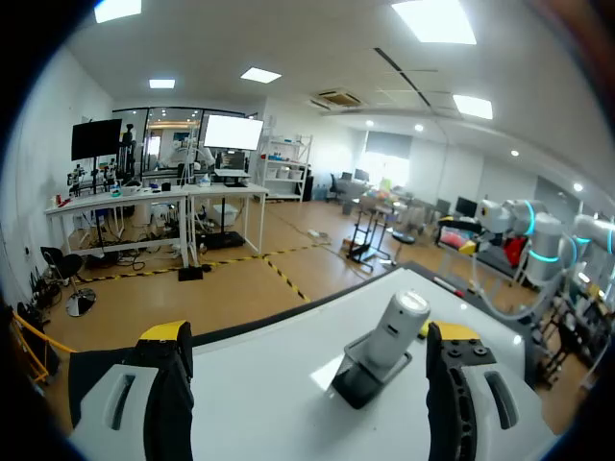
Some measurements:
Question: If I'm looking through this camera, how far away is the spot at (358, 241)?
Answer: 2.92 m or so.

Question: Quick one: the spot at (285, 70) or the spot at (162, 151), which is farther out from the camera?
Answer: The spot at (162, 151) is further.

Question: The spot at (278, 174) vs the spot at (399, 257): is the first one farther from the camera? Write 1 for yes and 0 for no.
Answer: 1

